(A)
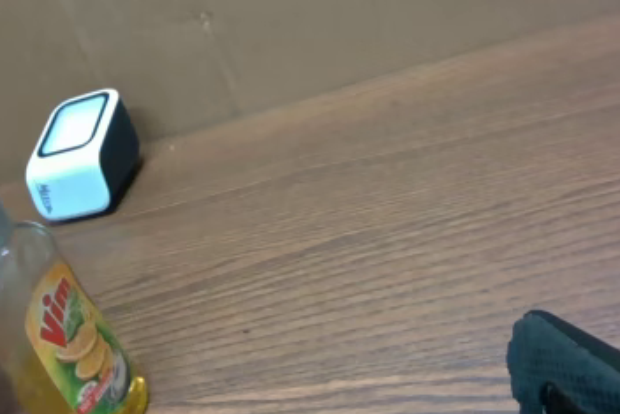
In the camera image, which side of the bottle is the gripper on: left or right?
right
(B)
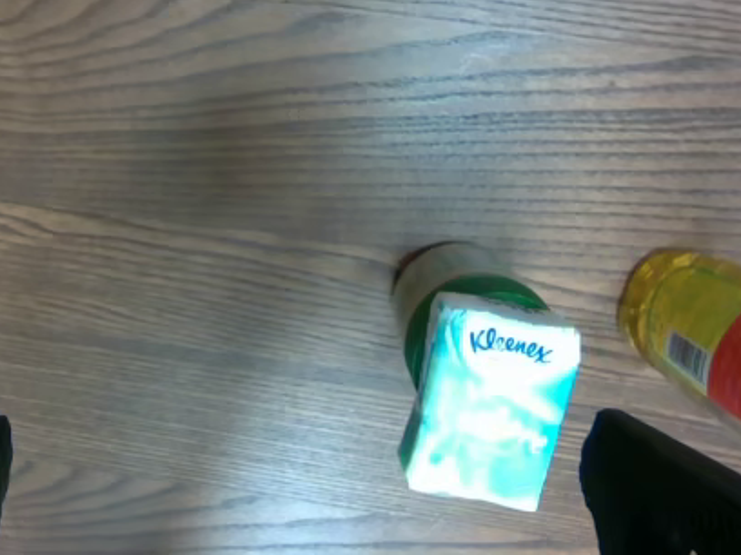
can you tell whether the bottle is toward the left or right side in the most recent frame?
right
